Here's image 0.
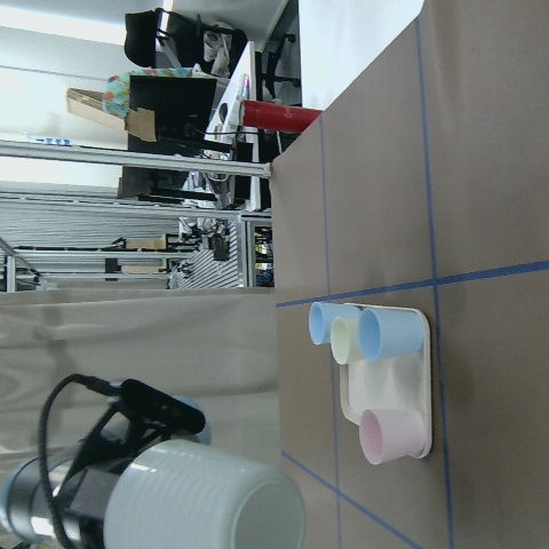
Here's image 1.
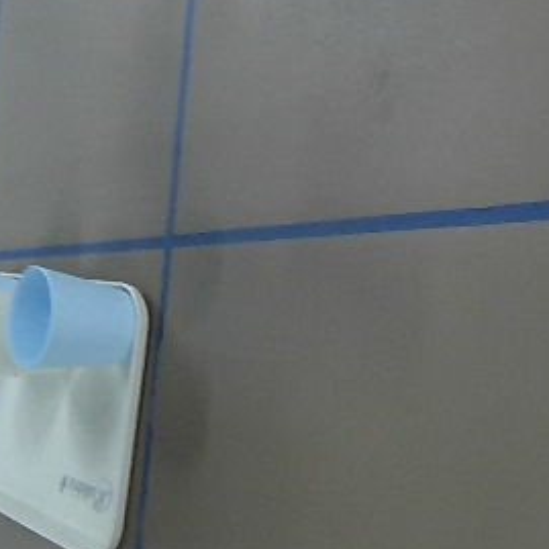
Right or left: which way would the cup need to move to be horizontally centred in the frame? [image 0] left
